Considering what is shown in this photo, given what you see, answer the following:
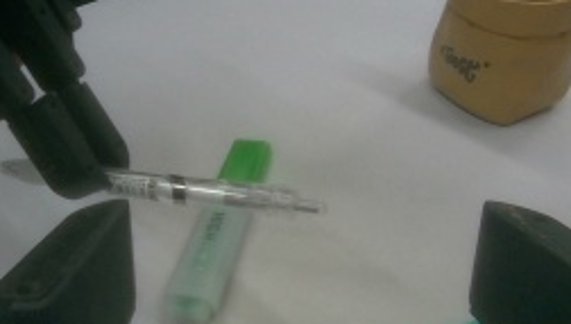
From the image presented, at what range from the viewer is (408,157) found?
0.956 ft

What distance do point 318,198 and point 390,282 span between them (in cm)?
6.4

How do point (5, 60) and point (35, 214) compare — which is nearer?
point (5, 60)

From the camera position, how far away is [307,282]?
9.00 inches

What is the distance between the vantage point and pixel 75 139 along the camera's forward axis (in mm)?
188

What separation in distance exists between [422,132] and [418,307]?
4.97 inches

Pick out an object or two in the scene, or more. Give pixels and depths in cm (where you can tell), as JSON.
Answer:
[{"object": "tan pot-shaped holder", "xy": [513, 30], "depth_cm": 27.1}, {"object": "clear pen", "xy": [216, 193]}, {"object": "green highlighter", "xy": [216, 232], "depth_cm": 23.7}]

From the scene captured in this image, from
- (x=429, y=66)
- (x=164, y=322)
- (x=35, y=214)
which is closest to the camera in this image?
(x=164, y=322)

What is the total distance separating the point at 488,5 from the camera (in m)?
0.28

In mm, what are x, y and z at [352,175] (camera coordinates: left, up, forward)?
(-38, -8, 283)

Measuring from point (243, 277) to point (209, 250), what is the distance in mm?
21

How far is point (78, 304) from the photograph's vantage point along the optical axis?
69 mm

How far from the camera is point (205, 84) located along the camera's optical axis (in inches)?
14.39

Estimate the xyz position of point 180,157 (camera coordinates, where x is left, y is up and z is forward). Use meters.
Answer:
(0.066, 0.003, 0.304)

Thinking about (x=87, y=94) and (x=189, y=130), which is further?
(x=189, y=130)

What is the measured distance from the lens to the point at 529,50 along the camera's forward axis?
10.83 inches

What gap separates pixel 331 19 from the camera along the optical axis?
43.4 cm

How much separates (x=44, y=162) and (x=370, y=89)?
8.96 inches
